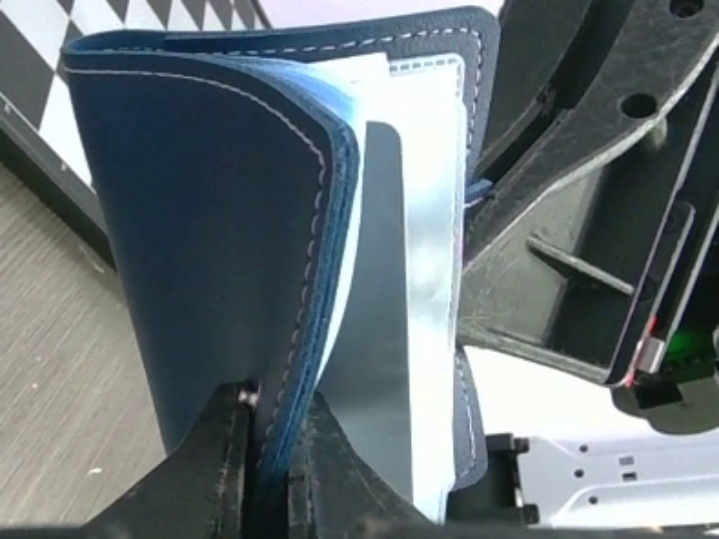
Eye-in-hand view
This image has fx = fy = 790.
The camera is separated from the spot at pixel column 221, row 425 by 11.2 cm.
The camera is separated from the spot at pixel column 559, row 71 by 20.2 cm.
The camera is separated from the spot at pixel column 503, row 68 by 20.4 cm.
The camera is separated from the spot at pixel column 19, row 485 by 28.2 cm.
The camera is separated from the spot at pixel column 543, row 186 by 16.9 cm.
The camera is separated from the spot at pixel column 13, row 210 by 31.2 cm.
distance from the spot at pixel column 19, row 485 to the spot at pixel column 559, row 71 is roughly 23.4 cm
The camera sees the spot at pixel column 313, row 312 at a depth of 10.7 cm.
